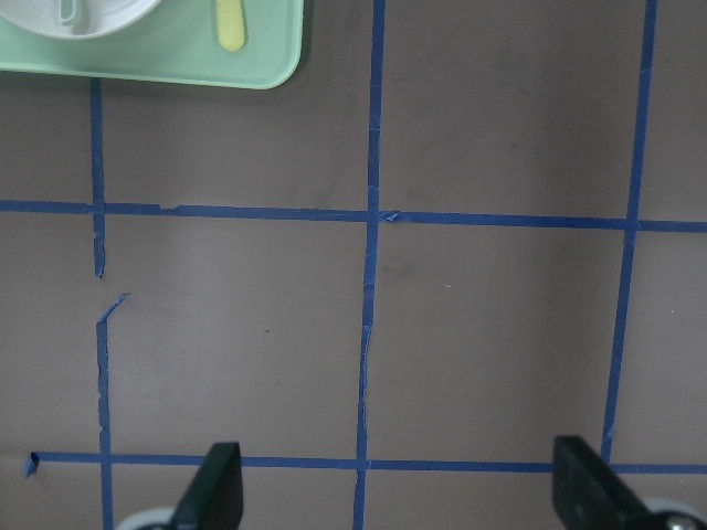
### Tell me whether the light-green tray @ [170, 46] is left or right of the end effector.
left

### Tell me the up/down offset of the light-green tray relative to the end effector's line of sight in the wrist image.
up: 217 mm

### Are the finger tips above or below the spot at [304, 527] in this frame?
above

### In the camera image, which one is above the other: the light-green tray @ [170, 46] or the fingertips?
the light-green tray @ [170, 46]

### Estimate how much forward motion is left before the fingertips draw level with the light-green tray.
301 mm

